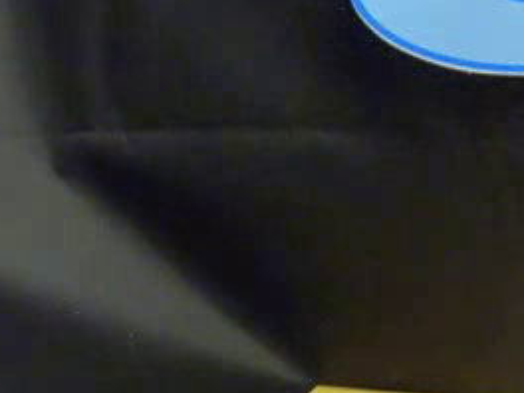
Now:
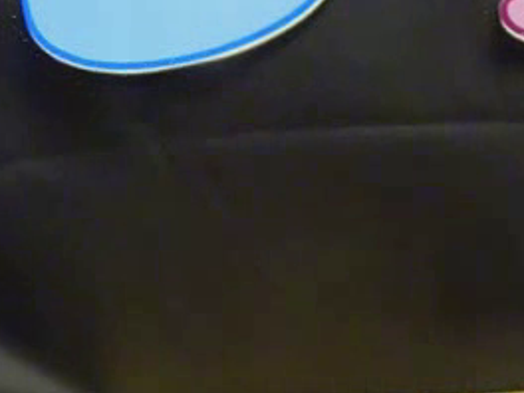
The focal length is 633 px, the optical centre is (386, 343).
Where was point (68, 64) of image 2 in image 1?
[397, 48]
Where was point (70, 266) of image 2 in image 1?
[341, 244]
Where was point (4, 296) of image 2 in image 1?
[253, 262]
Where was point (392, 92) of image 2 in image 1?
out of view
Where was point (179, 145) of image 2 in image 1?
[491, 147]
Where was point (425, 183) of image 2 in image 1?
out of view
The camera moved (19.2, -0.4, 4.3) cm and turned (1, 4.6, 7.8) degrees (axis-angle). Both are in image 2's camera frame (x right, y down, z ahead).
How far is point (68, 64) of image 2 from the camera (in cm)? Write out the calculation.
In image 1: (397, 48)
Lens distortion: too large to triangulate
Estimated depth ≈ 44.3 cm
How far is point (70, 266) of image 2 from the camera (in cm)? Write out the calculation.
In image 1: (341, 244)
Lens distortion: too large to triangulate
Estimated depth ≈ 53.3 cm
